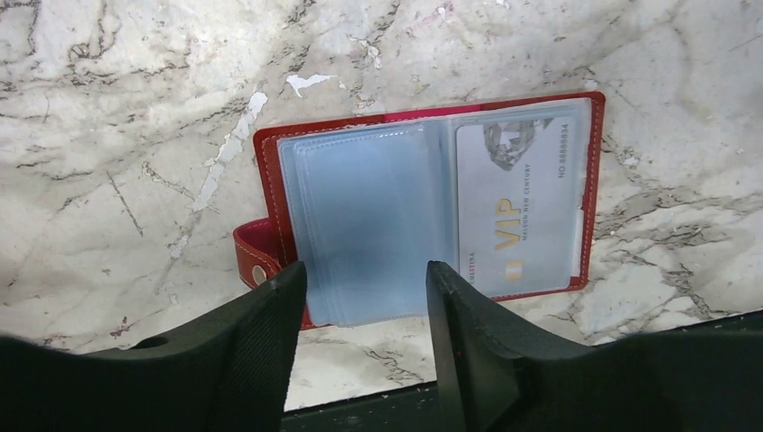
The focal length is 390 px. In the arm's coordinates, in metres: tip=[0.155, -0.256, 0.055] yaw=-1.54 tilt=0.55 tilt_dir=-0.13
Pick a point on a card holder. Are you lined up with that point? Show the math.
Card holder: pixel (401, 189)
Spot straight below the gripper: (361, 237)
Error right in the picture: about 0.019 m
Error up in the picture: about 0.022 m
Picture right, in the arm's axes = (cos(yaw), sin(yaw)) = (cos(-1.54), sin(-1.54)) = (0.031, -1.000)
Picture up, in the arm's axes = (-sin(yaw), cos(yaw)) = (1.000, 0.031)
Move = error right * picture right + error up * picture up = 0.019 * (0.031, -1.000) + 0.022 * (1.000, 0.031) = (0.023, -0.018) m
Goal = tip + move = (0.155, -0.256) + (0.023, -0.018) = (0.178, -0.274) m
Distance to move = sqrt(0.023^2 + (-0.018)^2) = 0.029 m
Lined up (within 0.02 m)? 0.029 >= 0.02, so no
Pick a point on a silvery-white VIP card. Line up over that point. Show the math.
Silvery-white VIP card: pixel (517, 157)
Spot straight below the gripper: (361, 237)
Error right in the picture: about 0.071 m
Error up in the picture: about 0.036 m
Picture right, in the arm's axes = (cos(yaw), sin(yaw)) = (cos(-1.54), sin(-1.54)) = (0.031, -1.000)
Picture up, in the arm's axes = (-sin(yaw), cos(yaw)) = (1.000, 0.031)
Move = error right * picture right + error up * picture up = 0.071 * (0.031, -1.000) + 0.036 * (1.000, 0.031) = (0.038, -0.070) m
Goal = tip + move = (0.155, -0.256) + (0.038, -0.070) = (0.193, -0.326) m
Distance to move = sqrt(0.038^2 + (-0.070)^2) = 0.080 m
Lined up before moving (within 0.02 m)? 0.080 >= 0.02, so no
